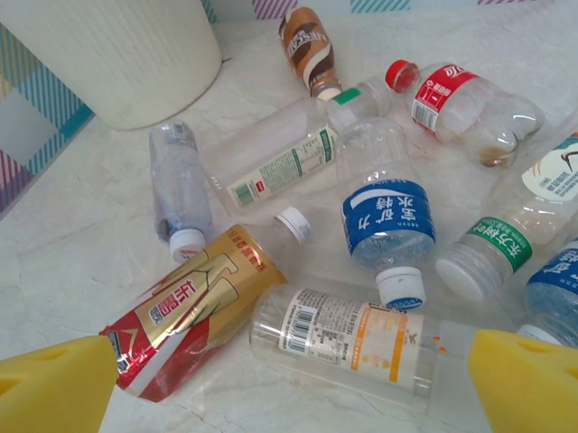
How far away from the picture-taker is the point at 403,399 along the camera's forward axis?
0.663ft

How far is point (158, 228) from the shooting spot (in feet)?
1.10

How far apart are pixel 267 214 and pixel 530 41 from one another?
34.8cm

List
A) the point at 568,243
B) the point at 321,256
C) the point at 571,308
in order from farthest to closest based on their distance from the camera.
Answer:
the point at 321,256
the point at 568,243
the point at 571,308

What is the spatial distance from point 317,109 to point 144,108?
0.28 m

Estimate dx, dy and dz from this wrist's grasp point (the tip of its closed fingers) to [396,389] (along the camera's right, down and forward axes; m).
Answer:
(0.062, 0.063, 0.108)

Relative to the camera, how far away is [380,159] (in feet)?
0.93

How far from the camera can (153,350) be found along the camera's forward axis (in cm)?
24.1

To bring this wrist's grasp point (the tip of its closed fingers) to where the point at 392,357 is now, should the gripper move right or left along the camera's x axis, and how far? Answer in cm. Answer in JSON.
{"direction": "right", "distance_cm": 6.0}

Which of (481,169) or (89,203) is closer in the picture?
(481,169)

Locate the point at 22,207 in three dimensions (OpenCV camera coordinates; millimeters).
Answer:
(-370, -14, 496)

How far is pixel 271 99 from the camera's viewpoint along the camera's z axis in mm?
467

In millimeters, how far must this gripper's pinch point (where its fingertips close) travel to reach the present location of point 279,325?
144

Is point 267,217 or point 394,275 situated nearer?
point 394,275

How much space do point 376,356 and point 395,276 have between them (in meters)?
0.06

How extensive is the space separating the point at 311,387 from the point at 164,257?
199mm

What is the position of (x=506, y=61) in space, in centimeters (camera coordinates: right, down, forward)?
(24.2, -17.0, 38.3)

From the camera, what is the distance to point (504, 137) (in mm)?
274

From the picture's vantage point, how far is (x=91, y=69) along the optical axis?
43.3 centimetres

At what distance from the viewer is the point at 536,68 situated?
1.198 feet

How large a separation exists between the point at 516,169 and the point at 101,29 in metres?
0.44

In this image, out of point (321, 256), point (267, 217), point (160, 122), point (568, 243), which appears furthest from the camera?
point (160, 122)

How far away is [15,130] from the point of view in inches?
22.32

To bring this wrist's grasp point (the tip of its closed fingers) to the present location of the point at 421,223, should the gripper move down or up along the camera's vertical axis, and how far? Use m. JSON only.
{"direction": "up", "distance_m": 0.031}

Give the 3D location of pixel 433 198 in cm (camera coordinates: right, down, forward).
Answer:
(13.3, -1.8, 31.6)

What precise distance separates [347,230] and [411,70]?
197 mm

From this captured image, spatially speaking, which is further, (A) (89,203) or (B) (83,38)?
(A) (89,203)
